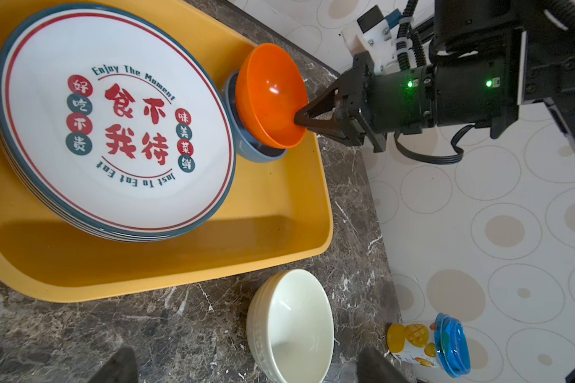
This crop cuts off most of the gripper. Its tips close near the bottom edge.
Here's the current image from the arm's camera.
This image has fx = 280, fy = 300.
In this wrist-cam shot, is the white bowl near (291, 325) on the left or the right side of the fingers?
right

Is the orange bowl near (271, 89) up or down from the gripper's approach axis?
up

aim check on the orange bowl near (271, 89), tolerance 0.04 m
no

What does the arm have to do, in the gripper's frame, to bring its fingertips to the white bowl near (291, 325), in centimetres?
right 5.8 cm, down 19.9 cm, forward 19.2 cm

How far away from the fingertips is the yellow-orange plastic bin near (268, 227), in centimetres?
29.9 cm

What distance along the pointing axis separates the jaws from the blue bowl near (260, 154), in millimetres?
277 mm

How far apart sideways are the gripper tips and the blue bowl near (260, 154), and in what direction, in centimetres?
right 2.0 cm

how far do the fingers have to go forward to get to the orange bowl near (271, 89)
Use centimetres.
33.5 cm

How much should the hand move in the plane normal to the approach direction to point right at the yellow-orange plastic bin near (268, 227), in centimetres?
right 3.4 cm, down 11.4 cm

